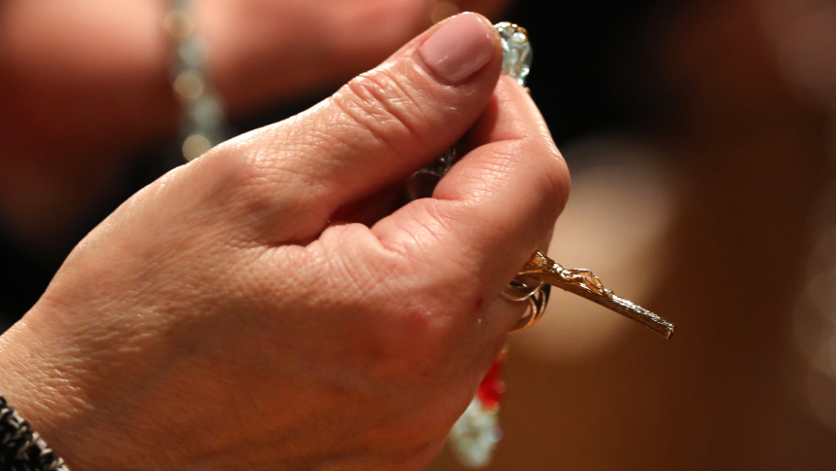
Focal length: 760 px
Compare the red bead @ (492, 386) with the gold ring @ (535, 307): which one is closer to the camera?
the gold ring
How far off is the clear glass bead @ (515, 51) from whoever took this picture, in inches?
5.3 inches
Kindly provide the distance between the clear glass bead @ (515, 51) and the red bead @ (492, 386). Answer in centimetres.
6.9 centimetres
